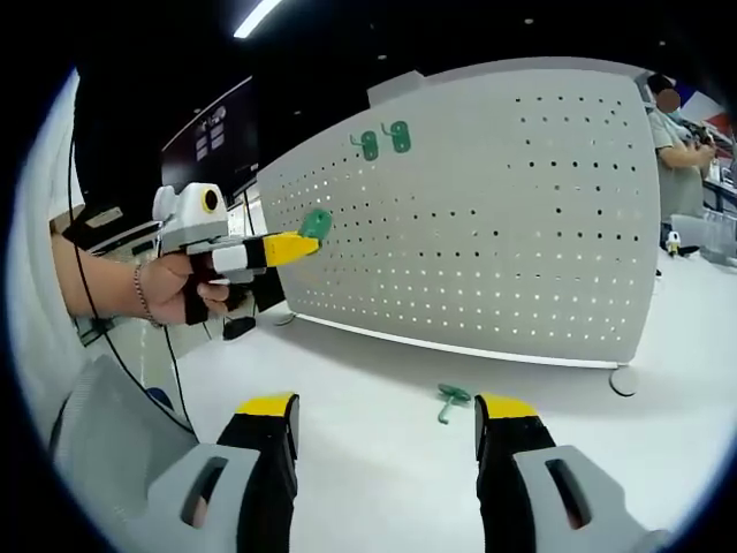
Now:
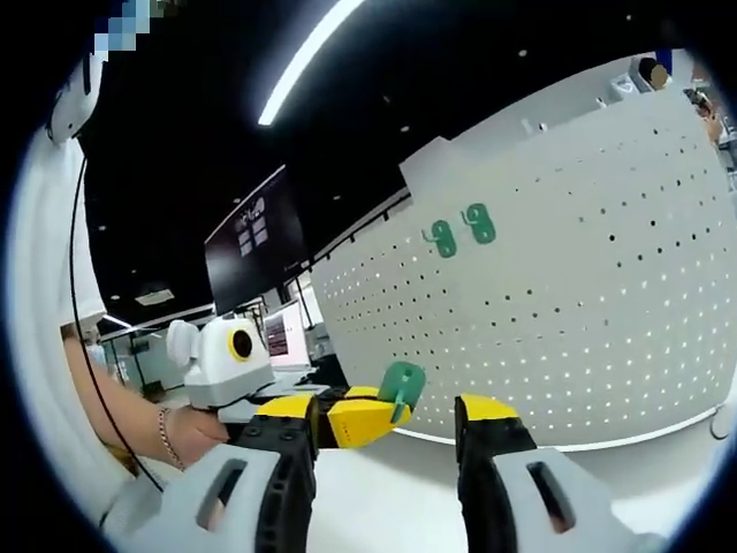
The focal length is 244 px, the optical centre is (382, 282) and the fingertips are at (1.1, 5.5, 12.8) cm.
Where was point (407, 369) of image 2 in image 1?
[319, 214]
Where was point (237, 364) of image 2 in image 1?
[206, 215]
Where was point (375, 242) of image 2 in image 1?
[314, 144]
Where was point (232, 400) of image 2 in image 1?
[197, 240]
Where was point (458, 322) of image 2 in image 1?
[372, 215]
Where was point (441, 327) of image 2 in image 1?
[358, 218]
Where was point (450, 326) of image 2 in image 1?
[365, 218]
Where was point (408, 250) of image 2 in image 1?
[339, 153]
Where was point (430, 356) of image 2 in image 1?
[347, 245]
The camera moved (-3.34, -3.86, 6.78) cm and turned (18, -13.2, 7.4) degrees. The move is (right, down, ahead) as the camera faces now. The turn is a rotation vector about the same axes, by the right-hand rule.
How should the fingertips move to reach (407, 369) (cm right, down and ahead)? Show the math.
Same point in image 1: (319, 214)
Lens distortion: too large to triangulate
Depth by eye: about 14.0 cm
Right of the camera: about 1.5 cm
Down from the camera: about 5.3 cm
Offset = (right, down, depth) - fingertips = (1.5, 5.3, 14.0) - (1.1, 5.5, 12.8) = (0.4, -0.2, 1.2) cm
If I closed now, would that point be between the fingertips? maybe
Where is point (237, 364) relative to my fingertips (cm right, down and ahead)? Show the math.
Same point in image 1: (206, 215)
Lens distortion: too large to triangulate
Depth by eye: about 15.6 cm
Right of the camera: about -11.1 cm
Down from the camera: about 6.3 cm
Offset = (right, down, depth) - fingertips = (-11.1, 6.3, 15.6) - (1.1, 5.5, 12.8) = (-12.2, 0.8, 2.8) cm
If I closed now, would that point be between the fingertips? no
